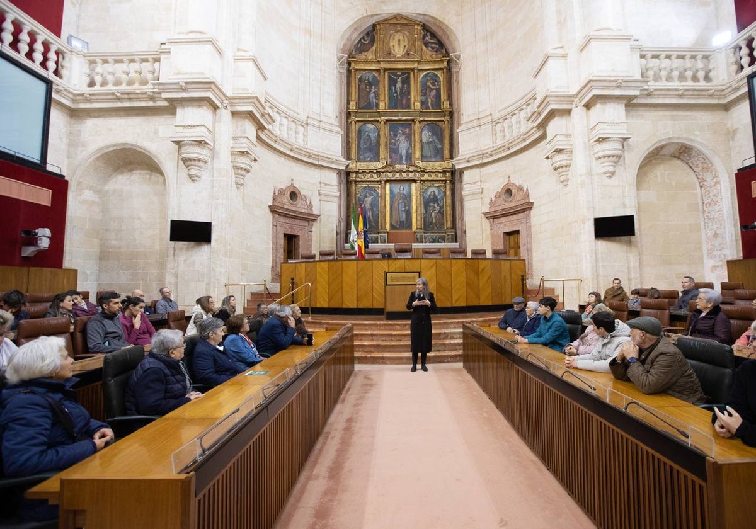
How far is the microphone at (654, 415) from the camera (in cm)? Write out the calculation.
Edge pixels: (624, 406), (689, 435)
Actual span across the line of sight ≈ 31.3 cm
Span in the image = √((689 - 624)² + (435 - 406)²) = 71 px
Focal length ≈ 380 px
Distance from the camera = focal length · actual span / span in the image = 380 · 31.3 / 71 = 167.5 cm
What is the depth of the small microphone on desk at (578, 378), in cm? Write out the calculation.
Edge pixels: (561, 374), (596, 389)
Actual span across the line of sight ≈ 25.1 cm
Span in the image = √((596 - 561)² + (389 - 374)²) = 38 px
Distance from the camera = focal length · actual span / span in the image = 380 · 25.1 / 38 = 251.0 cm
